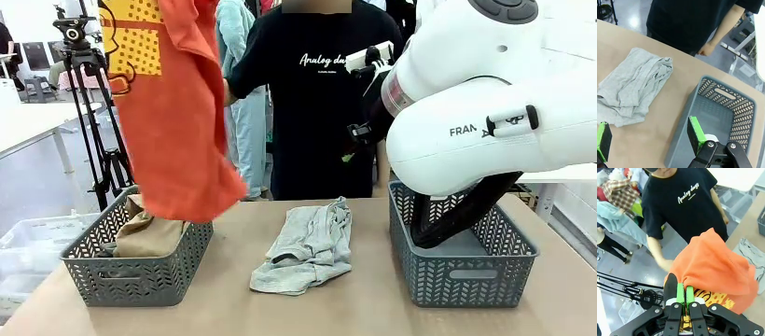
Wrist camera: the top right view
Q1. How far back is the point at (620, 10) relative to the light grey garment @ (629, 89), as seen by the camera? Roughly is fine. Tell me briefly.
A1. The point at (620, 10) is farther by 132 centimeters.

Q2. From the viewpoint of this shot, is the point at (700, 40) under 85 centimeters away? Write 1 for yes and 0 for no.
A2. 1

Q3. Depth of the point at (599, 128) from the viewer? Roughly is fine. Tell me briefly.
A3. Maybe 11 centimeters.

